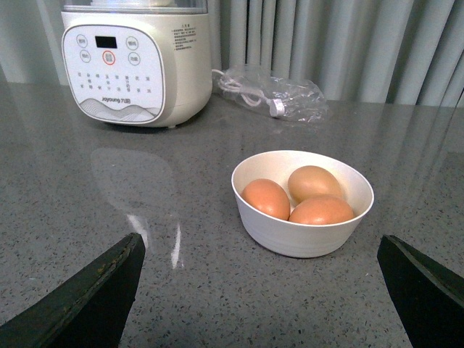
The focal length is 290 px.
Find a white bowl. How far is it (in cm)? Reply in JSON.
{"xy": [293, 239], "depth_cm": 21.3}
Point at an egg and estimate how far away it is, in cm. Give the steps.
Location: (263, 193)
Endpoints: (246, 186), (290, 207)
Size in pixels = √((290 - 246)² + (207 - 186)²) = 49 px
Actual size ≈ 4.2 cm
Distance = focal length · actual size / size in pixels = 290 · 4.2 / 49 = 24.9 cm
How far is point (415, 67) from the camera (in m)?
0.603
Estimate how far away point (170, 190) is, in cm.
32.0
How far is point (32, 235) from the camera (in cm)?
25.3
